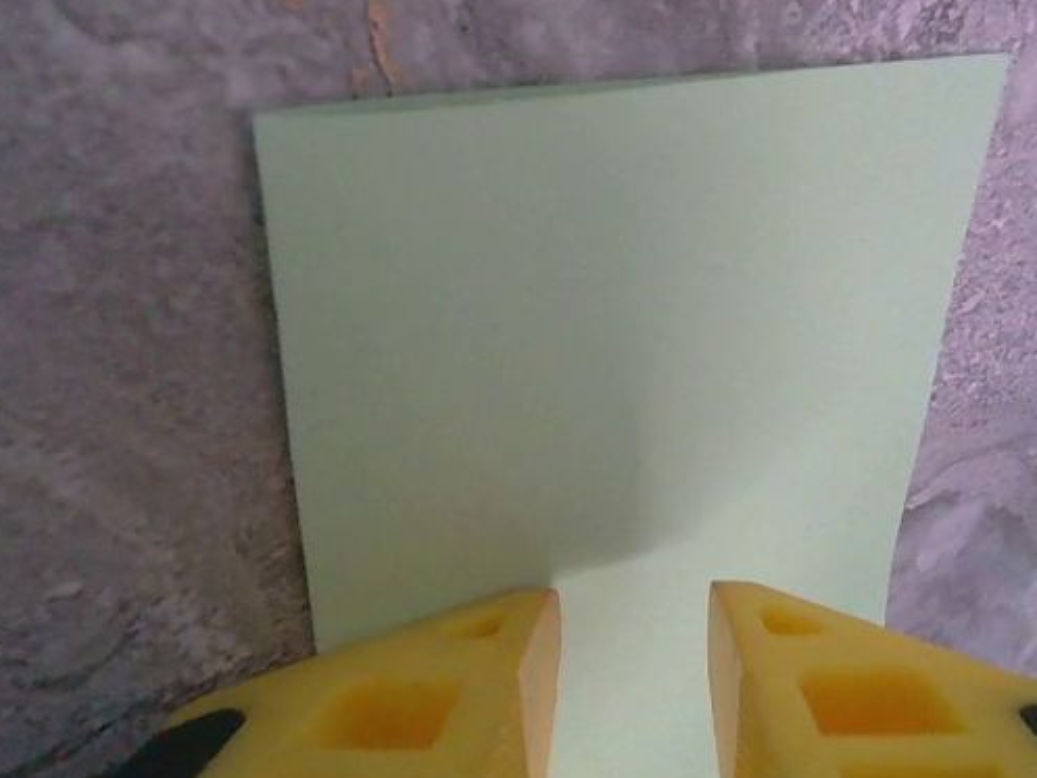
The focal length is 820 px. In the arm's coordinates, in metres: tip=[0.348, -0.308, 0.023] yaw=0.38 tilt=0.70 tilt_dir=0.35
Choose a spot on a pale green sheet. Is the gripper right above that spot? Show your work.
Pale green sheet: pixel (610, 334)
Spot straight below the gripper: (598, 603)
Gap right in the picture ~ 0.001 m
Gap up in the picture ~ 0.036 m
Picture right, in the arm's axes = (cos(yaw), sin(yaw)) = (cos(0.38), sin(0.38)) = (0.929, 0.371)
Picture up, in the arm's axes = (-sin(yaw), cos(yaw)) = (-0.371, 0.929)
Move = gap right * picture right + gap up * picture up = 0.001 * (0.929, 0.371) + 0.036 * (-0.371, 0.929) = (-0.012, 0.034) m
Target = tip + move = (0.348, -0.308) + (-0.012, 0.034) = (0.336, -0.274) m
Distance to move = sqrt((-0.012)**2 + 0.034**2) = 0.036 m
Lined up (within 0.02 m)? 0.036 >= 0.02, so no
